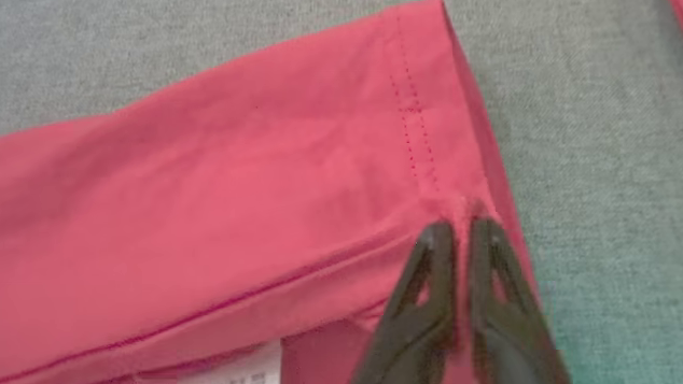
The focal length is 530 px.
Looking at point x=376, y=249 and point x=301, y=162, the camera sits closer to point x=376, y=249.
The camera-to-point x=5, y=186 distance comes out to one hundred fifty-eight millimetres.
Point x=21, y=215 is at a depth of one hundred fifty-seven millimetres.
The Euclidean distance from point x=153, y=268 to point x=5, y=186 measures fifty-three millimetres.
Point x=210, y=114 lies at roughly one hundred fifty-two millimetres from the camera.
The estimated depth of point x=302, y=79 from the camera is one hundred forty-seven millimetres.
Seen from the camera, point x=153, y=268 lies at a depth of one hundred thirty-six millimetres.
